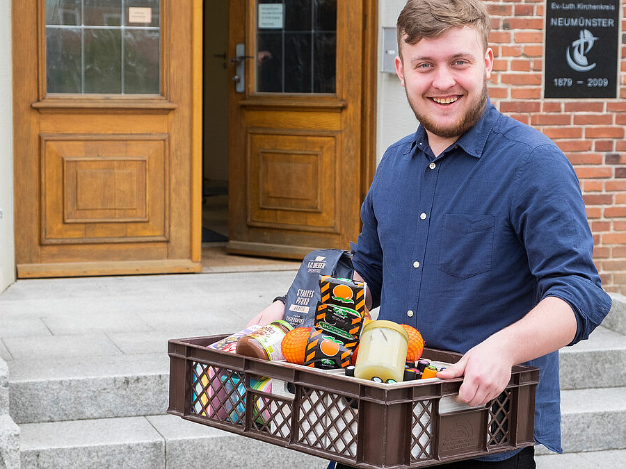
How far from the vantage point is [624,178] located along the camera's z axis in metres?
6.54

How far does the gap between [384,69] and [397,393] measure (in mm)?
5006

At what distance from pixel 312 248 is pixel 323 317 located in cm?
492

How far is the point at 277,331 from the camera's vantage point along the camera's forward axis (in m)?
2.16

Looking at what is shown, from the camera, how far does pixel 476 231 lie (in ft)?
7.15

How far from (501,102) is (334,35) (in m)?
1.31

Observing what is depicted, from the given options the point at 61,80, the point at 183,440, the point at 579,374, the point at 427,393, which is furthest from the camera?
the point at 61,80

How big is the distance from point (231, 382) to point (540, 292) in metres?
0.65

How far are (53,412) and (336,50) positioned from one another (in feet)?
11.4

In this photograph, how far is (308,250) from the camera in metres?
7.16

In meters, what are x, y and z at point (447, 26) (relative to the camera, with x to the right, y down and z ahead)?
(0.27, -0.42, 2.05)

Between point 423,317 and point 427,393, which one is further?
point 423,317

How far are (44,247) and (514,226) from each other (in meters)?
4.88

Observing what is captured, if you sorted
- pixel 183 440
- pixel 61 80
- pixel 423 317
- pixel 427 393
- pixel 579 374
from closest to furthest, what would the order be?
1. pixel 427 393
2. pixel 423 317
3. pixel 183 440
4. pixel 579 374
5. pixel 61 80

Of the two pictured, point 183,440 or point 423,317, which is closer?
point 423,317

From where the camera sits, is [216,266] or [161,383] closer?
[161,383]

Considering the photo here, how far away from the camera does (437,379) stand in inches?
74.4

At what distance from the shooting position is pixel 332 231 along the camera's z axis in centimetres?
709

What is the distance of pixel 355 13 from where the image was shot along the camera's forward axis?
6.82 metres

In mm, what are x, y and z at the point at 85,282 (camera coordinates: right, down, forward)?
(-1438, 304, 6500)

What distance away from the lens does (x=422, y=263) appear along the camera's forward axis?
228cm

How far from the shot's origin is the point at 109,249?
667 centimetres

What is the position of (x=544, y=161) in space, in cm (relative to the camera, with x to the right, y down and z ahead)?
(47, -15, 210)
